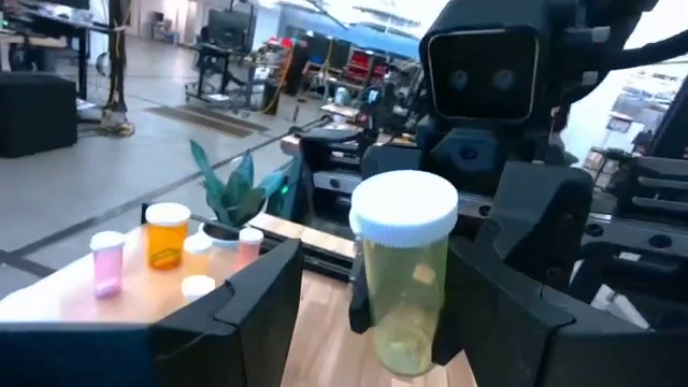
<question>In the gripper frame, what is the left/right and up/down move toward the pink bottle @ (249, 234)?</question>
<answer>Move the gripper 12.3 cm left and 12.5 cm down.</answer>
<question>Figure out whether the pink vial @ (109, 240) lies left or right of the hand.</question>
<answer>It's left for the pink vial @ (109, 240).</answer>
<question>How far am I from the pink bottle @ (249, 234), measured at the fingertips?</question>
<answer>approx 32.0 cm</answer>
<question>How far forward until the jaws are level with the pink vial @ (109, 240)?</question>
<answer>Approximately 19.7 cm.</answer>
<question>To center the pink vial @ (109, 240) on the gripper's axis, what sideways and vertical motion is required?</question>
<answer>The in-plane displacement from the gripper axis to the pink vial @ (109, 240) amounts to 23.7 cm left and 9.6 cm down.</answer>
